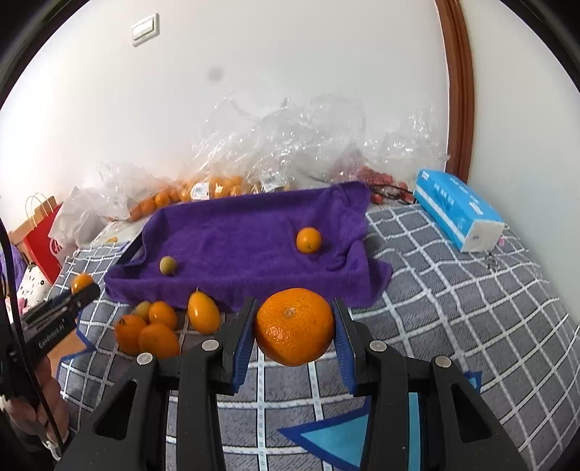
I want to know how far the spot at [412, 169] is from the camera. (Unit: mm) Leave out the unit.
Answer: 416
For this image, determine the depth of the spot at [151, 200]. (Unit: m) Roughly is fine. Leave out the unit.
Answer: 0.45
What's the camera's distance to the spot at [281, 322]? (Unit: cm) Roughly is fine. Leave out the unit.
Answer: 9
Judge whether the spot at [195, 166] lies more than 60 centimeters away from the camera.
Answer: no
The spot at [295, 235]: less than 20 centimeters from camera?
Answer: no
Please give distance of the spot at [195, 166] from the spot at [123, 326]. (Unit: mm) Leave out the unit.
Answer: 385
